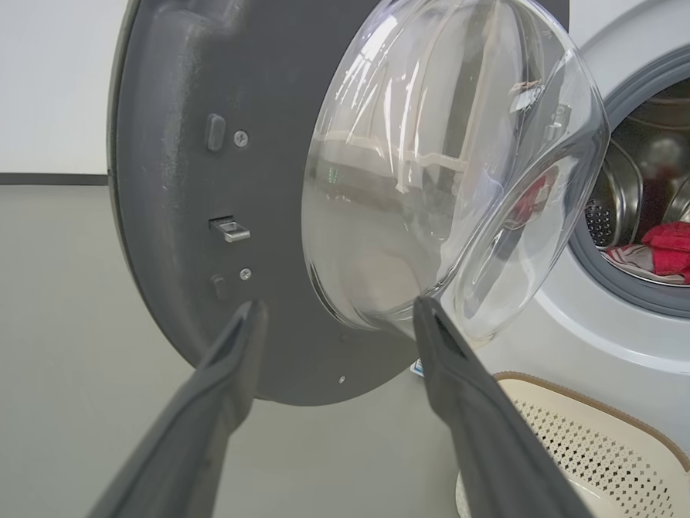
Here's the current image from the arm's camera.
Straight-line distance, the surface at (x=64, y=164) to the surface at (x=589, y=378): one hundred fifty-five centimetres.
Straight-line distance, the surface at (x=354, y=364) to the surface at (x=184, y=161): twenty-one centimetres.
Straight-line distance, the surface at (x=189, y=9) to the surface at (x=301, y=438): fifty-seven centimetres.
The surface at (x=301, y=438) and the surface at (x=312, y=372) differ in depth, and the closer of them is the surface at (x=312, y=372).
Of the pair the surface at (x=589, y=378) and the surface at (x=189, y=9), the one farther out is the surface at (x=589, y=378).
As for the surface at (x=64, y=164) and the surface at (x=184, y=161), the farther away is the surface at (x=64, y=164).
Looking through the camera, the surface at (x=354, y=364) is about thirty centimetres away.
